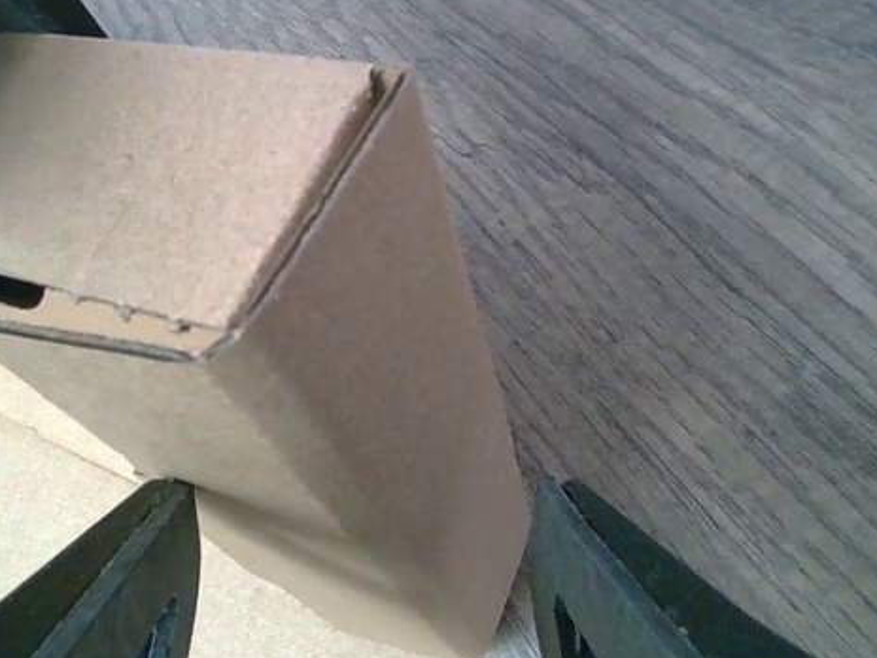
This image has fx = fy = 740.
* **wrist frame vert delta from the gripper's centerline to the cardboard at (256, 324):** Up 4.1 cm.
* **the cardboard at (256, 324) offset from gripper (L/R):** Left 0.9 cm.
